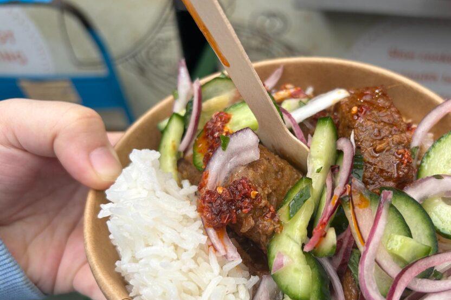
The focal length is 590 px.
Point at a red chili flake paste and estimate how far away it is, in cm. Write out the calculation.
Location: (228, 202)
Opposite edges: (201, 215), (256, 189)
Apparent size = √((256 - 201)² + (215 - 189)²) = 61 px
Real size ≈ 2.2 cm
Distance = focal length × real size / apparent size = 590 × 2.2 / 61 = 21.3 cm
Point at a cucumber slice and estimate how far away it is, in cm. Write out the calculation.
Location: (294, 252)
Opposite edges: (293, 299), (302, 177)
Apparent size = √((302 - 293)² + (299 - 177)²) = 122 px
Real size ≈ 4.2 cm
Distance = focal length × real size / apparent size = 590 × 4.2 / 122 = 20.3 cm
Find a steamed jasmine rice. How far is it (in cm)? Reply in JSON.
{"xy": [172, 253], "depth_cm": 21.5}
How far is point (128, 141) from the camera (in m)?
0.255
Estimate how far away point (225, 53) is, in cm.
20.9
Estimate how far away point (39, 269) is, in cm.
28.9
